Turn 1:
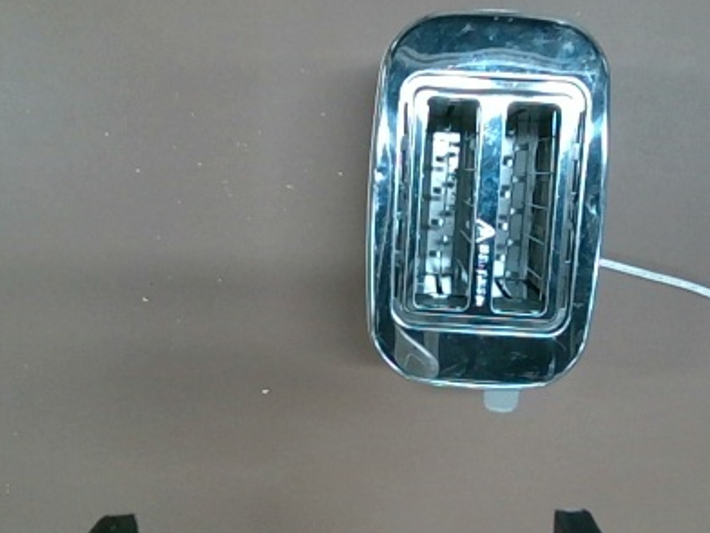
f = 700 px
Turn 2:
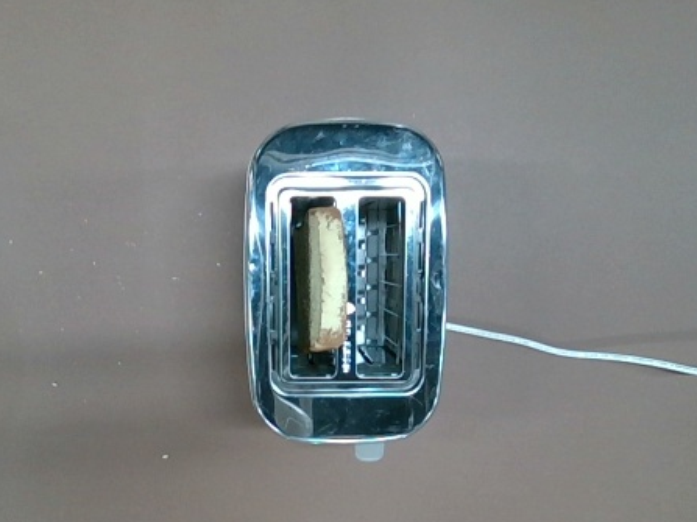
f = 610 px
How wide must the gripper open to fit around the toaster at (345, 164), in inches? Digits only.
6.0
